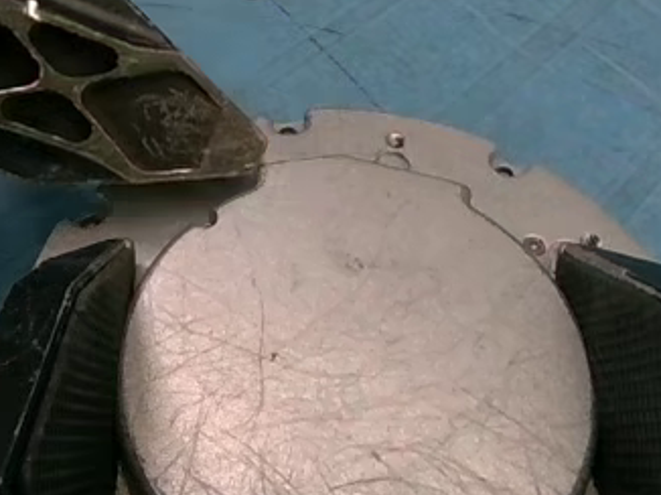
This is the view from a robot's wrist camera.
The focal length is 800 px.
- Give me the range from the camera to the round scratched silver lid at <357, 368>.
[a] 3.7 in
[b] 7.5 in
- [a]
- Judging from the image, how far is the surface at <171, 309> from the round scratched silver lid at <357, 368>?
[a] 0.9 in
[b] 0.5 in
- [a]
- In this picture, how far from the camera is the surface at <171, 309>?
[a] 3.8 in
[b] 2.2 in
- [a]
